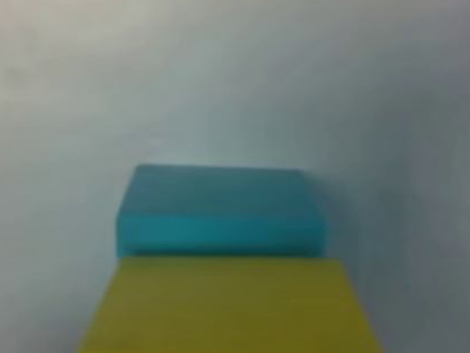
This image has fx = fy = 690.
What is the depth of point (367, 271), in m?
0.18
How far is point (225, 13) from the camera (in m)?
0.16
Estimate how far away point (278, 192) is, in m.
0.15
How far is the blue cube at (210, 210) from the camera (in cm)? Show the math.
Physical size ≈ 4.1 cm
Opposite edges: (120, 210), (319, 210)
Size in pixels = 319 - 120 = 199 px
Depth = focal length · physical size / size in pixels = 690 · 4.1 / 199 = 14.2 cm
